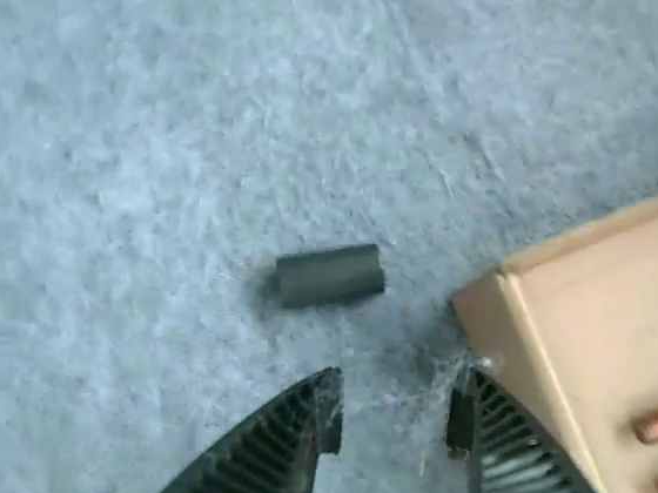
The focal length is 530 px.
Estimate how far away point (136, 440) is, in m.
0.168
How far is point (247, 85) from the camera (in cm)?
19.1
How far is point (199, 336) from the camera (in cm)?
17.5
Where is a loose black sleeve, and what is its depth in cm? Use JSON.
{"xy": [330, 274], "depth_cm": 16.9}
